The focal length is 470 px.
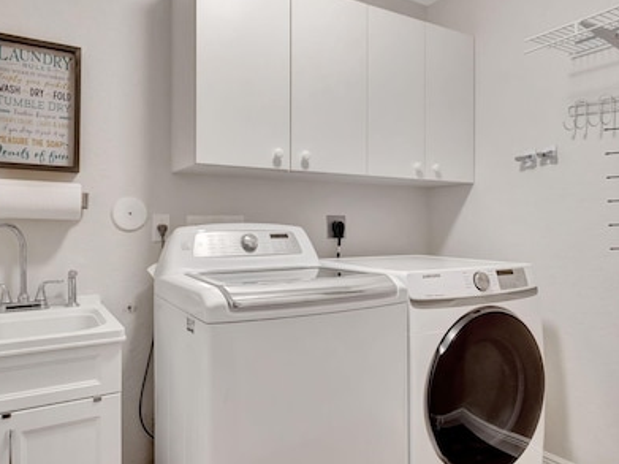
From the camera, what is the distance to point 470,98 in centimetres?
241

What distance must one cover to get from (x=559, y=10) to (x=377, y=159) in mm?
1014

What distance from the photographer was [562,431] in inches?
81.0

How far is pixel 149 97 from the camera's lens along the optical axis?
1.91 meters

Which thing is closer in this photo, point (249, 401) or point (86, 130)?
point (249, 401)

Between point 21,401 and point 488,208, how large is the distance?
209cm

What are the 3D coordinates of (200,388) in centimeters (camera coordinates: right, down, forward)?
(-30, 42, 126)

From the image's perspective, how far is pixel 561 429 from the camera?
2064mm

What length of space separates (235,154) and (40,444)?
1.08 metres

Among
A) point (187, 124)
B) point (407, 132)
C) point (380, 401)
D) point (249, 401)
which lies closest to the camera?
point (249, 401)

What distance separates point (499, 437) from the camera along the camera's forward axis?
1.76 metres

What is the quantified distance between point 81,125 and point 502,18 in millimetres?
1989

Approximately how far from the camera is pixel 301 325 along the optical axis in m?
1.34

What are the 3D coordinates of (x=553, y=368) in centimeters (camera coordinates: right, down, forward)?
(109, 61, 208)

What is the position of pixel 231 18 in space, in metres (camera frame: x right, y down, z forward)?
(-0.29, -0.79, 1.73)

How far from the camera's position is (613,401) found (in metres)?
1.87

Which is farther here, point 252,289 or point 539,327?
point 539,327

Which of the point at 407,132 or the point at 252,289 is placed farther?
the point at 407,132

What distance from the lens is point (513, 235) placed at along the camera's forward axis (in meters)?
2.24

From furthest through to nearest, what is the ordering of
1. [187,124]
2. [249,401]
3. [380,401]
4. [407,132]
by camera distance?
1. [407,132]
2. [187,124]
3. [380,401]
4. [249,401]

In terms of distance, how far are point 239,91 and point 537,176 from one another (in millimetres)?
1384

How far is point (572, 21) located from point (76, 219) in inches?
85.0

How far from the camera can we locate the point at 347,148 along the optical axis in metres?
2.00
